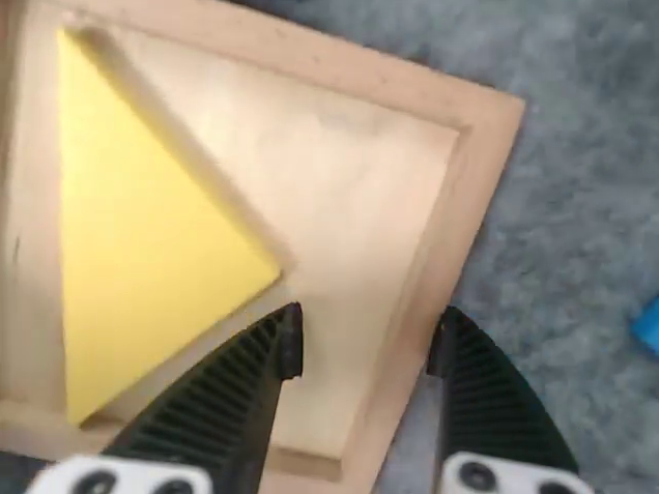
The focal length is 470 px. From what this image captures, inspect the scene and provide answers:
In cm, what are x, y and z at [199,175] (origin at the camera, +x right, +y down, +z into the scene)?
(-3.5, -1.9, 12.5)

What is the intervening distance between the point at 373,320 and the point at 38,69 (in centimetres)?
11.0

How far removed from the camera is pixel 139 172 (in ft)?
0.400

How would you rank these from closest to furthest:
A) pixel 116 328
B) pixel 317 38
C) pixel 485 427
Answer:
pixel 485 427
pixel 317 38
pixel 116 328

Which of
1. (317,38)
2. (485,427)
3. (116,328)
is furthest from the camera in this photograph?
(116,328)

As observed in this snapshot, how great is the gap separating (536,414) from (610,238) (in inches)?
2.62

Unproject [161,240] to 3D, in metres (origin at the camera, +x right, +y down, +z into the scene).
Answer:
(-0.046, -0.002, 0.129)

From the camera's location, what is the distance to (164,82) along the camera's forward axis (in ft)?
0.384

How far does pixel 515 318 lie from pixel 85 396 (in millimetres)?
128

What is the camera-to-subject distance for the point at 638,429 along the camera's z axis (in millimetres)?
149

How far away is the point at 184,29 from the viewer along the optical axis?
11.1 centimetres

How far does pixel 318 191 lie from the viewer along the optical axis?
12.5cm

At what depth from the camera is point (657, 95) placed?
11.9 centimetres

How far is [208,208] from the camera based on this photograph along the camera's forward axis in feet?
0.415

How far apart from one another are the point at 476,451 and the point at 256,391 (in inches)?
1.70

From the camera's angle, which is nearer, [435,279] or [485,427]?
[485,427]

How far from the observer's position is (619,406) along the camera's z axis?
5.77 inches

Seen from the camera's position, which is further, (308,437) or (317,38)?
(308,437)

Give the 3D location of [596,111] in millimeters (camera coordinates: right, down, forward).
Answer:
(67, -34, 120)

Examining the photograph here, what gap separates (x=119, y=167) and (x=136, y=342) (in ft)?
0.165

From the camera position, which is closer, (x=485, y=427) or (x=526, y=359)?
(x=485, y=427)

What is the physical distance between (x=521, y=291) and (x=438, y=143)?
0.159ft

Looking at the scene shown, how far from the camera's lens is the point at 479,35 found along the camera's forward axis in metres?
0.114
